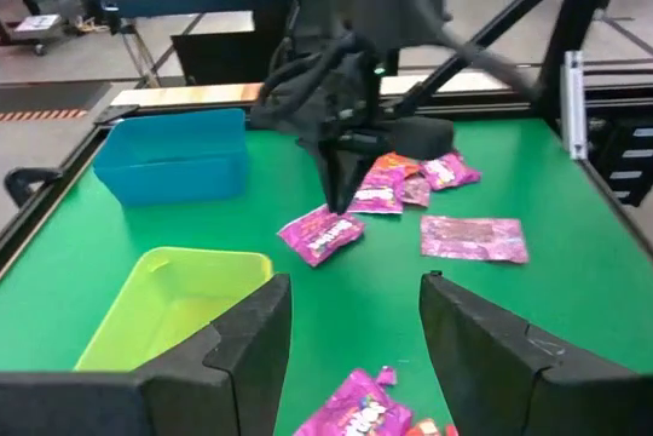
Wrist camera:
With x increasing rightward in the image, would sorting the list [the magenta packet @ (x=475, y=240), the reddish-pink packet @ (x=324, y=230)] by descending x leave it unchanged?
Yes
If this image were shown on a transparent display and viewed from its front, is the magenta packet @ (x=475, y=240) to the right or left of the reddish-pink packet @ (x=324, y=230)?
Right
